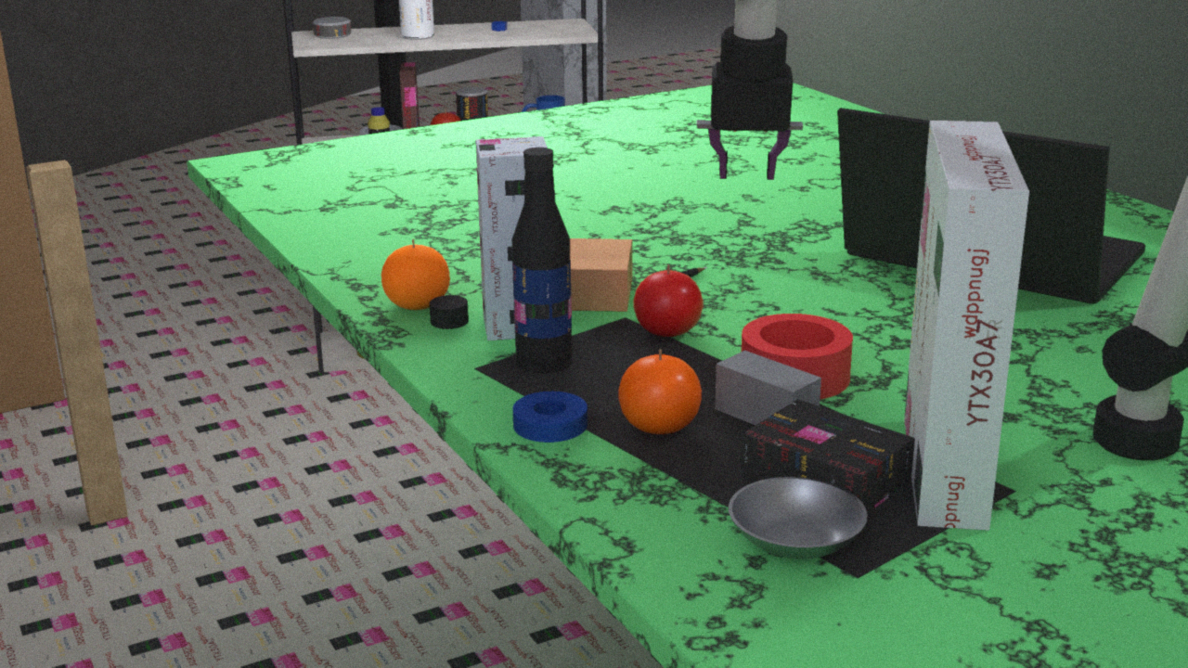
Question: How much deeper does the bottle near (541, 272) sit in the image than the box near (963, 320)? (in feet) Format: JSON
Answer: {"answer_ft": 1.0}

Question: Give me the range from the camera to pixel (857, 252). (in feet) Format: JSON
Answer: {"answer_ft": 5.9}

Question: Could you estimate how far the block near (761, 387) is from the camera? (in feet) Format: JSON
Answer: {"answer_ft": 4.4}

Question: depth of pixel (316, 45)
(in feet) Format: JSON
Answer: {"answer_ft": 10.3}

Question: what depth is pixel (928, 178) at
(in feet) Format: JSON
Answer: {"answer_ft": 4.1}

